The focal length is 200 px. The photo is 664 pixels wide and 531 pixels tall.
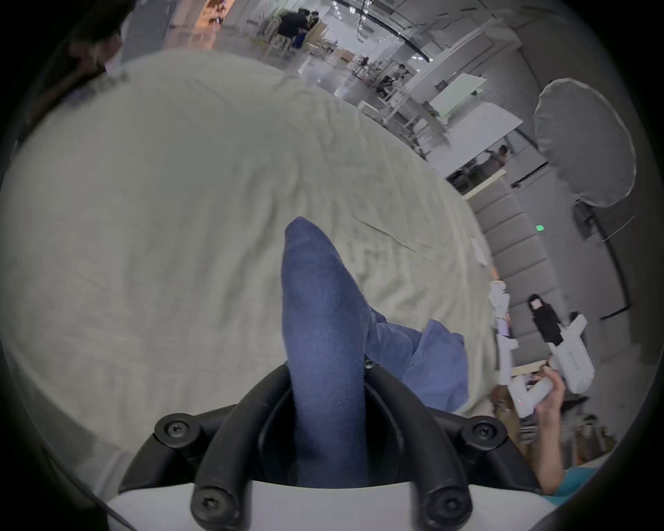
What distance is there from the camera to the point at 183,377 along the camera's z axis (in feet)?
0.423

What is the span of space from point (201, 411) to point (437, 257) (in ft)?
1.864

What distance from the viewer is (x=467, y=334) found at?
43.5 centimetres

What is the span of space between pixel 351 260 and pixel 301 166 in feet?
0.636

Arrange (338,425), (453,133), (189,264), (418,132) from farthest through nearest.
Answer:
(418,132) → (453,133) → (189,264) → (338,425)

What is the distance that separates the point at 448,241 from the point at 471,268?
7.00 inches

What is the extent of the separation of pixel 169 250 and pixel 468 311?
2.224 ft

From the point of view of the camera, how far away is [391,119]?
11.329ft

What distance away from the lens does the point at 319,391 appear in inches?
2.61

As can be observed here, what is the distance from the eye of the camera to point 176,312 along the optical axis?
14.9cm

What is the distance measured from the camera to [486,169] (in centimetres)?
295.5

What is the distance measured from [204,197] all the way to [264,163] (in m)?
0.122

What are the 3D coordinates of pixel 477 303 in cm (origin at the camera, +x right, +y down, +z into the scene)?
(49.8, 12.8, 55.1)

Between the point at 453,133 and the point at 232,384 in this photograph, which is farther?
the point at 453,133

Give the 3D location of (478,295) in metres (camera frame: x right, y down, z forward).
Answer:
(0.534, 0.105, 0.586)

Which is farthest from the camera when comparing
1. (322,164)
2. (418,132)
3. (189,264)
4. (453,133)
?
(418,132)

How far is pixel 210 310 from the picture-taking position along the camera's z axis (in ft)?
0.556

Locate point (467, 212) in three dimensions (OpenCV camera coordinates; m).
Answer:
(0.839, -0.338, 1.011)

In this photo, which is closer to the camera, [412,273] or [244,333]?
[244,333]

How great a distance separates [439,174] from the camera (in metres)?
0.998

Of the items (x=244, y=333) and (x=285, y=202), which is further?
(x=285, y=202)

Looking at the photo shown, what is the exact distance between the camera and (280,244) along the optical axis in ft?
0.798

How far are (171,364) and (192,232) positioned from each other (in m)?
0.143
